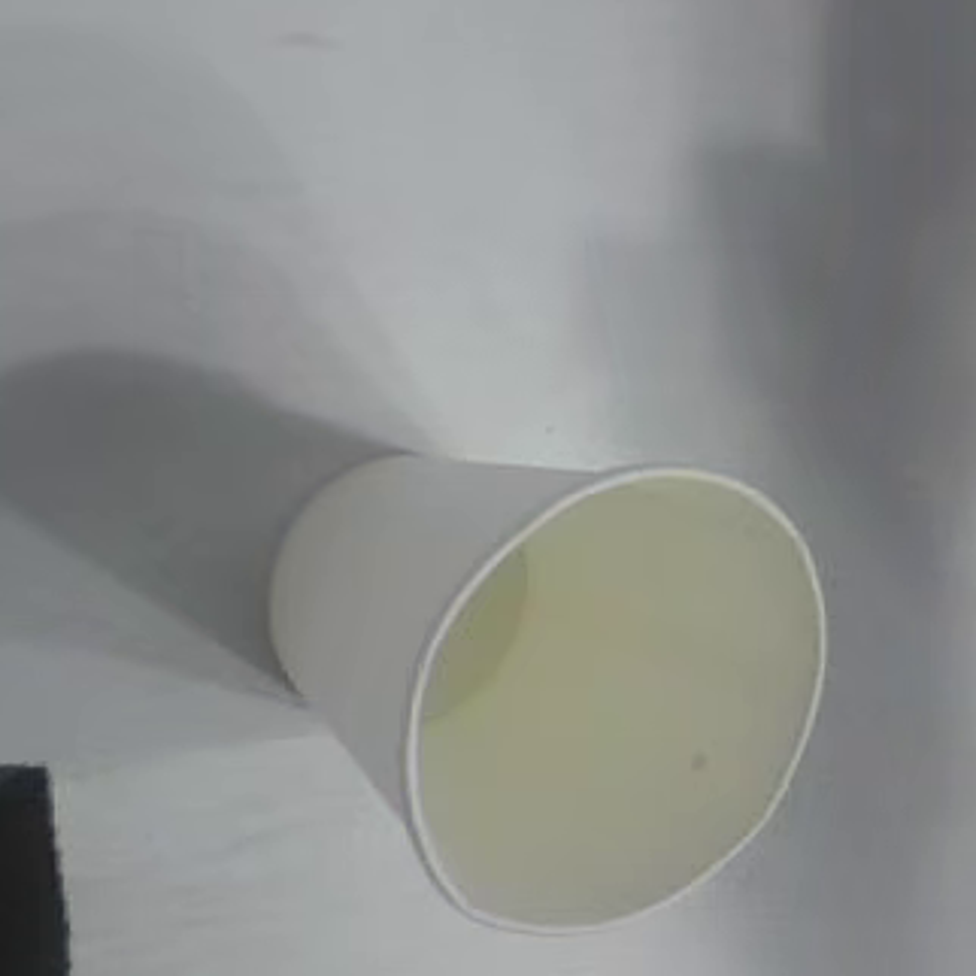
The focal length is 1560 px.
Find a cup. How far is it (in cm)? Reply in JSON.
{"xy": [568, 665], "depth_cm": 27.6}
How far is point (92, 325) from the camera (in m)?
0.243
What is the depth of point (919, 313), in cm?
34.2
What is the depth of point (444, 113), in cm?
27.1
